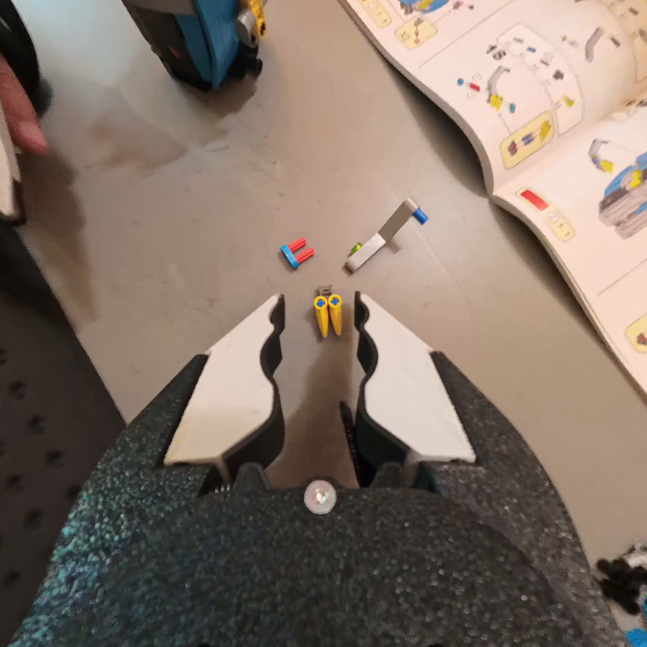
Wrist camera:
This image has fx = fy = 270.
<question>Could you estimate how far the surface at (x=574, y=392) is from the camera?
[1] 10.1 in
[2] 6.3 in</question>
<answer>[2] 6.3 in</answer>
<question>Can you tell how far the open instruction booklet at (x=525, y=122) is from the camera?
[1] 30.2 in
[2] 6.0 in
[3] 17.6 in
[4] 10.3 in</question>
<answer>[2] 6.0 in</answer>
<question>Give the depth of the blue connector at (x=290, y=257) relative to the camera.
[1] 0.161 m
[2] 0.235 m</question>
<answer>[1] 0.161 m</answer>
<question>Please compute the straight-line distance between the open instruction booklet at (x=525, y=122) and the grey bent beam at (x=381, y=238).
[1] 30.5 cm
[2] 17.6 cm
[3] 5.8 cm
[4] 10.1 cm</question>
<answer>[4] 10.1 cm</answer>
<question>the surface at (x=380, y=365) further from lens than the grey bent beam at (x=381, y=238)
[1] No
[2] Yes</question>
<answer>[1] No</answer>
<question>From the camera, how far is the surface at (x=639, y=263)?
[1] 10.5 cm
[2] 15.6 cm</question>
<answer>[2] 15.6 cm</answer>
